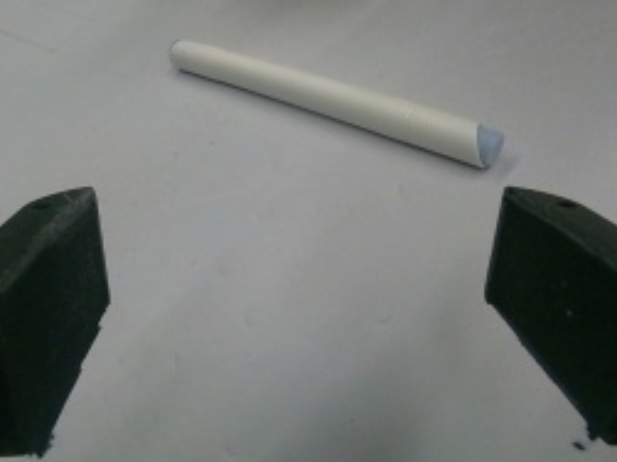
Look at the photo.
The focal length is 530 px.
Taking depth into account, what's the distance between the spot at pixel column 490, row 288 and the spot at pixel column 30, row 418 in m?
Answer: 0.084 m.
More than 0.1 m between the camera and the spot at pixel column 82, row 180?
Answer: Yes.
Tell me the distance from the viewpoint to the spot at pixel column 109, row 11. In m, please.
Answer: 0.288 m.
Next: depth of the spot at pixel column 591, row 219 minus depth of the spot at pixel column 1, row 421. In m, please.
Answer: 0.021 m.
Camera distance of the spot at pixel column 30, row 418 in m?
Answer: 0.072 m.
I'd like the distance from the camera to the spot at pixel column 490, row 288. In m, please.
Answer: 0.106 m.
What distance is there between the spot at pixel column 591, row 219 and the spot at pixel column 490, row 168 in m?
Answer: 0.081 m.
